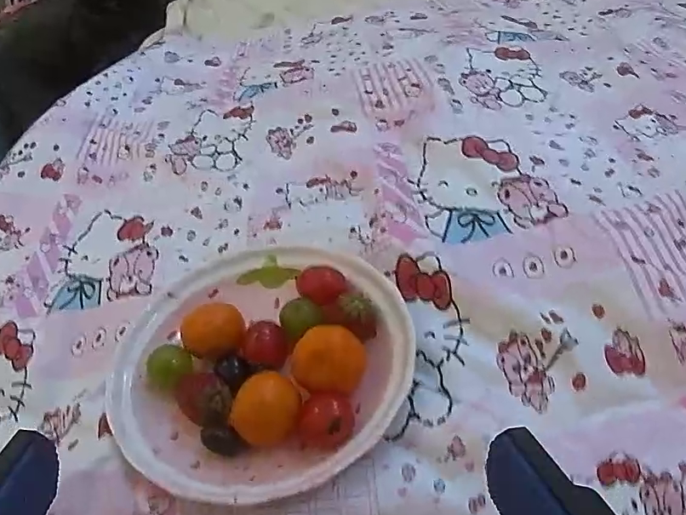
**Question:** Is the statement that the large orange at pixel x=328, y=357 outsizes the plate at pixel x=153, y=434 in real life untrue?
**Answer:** Yes

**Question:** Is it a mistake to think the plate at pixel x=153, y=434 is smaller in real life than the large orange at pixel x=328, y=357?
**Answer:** Yes

